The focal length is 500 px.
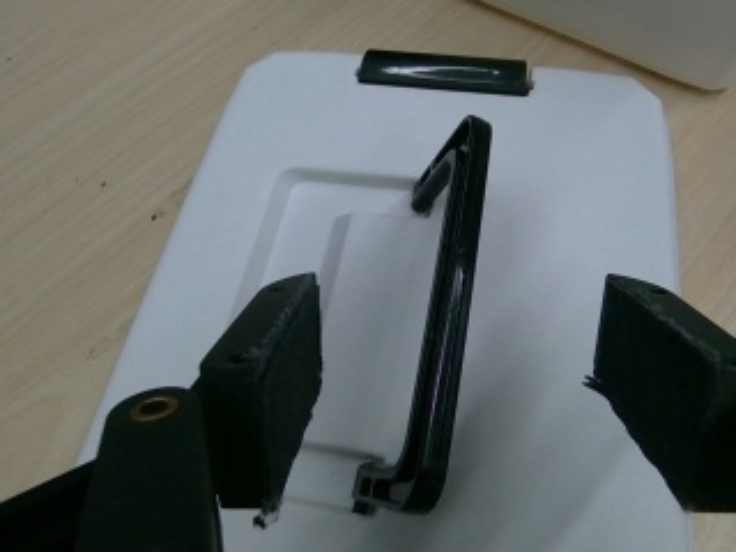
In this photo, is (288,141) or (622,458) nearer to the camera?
(622,458)

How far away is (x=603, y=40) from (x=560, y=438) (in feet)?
0.593

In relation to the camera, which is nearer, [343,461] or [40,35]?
[343,461]

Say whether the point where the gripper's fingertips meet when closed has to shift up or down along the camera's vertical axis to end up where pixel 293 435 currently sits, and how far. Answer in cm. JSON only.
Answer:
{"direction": "down", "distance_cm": 1.9}

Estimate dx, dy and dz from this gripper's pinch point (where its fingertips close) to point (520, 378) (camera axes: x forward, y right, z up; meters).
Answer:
(0.036, 0.026, -0.024)

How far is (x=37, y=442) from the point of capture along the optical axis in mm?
193

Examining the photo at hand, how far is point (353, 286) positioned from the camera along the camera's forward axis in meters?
0.169

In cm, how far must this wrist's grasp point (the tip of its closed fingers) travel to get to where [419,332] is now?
4.7

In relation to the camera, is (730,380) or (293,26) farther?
(293,26)

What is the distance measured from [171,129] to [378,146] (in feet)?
0.380

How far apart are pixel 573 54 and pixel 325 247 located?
0.512ft

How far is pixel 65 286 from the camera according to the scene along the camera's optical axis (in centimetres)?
21.9

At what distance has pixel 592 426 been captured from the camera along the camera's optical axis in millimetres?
140

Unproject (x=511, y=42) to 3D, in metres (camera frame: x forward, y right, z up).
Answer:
(0.238, 0.070, 0.114)

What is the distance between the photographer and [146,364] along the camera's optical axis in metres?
0.168

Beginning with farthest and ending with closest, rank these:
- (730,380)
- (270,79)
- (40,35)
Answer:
(40,35), (270,79), (730,380)

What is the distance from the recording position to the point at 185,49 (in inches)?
10.63

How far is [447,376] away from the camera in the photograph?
0.105 meters

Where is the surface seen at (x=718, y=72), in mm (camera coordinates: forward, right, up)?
(193, 145, 85)

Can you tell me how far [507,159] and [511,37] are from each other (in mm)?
98

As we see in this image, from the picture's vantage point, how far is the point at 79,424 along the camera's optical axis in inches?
7.59

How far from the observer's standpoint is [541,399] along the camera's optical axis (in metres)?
0.145

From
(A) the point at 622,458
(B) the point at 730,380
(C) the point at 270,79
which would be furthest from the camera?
(C) the point at 270,79

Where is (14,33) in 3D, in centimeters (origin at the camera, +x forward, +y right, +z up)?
(29.6, -19.5, 13.5)

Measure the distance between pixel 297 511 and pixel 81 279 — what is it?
14.0 cm

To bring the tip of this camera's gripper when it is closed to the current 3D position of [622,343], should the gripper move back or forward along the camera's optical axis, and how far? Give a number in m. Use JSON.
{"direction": "back", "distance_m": 0.023}
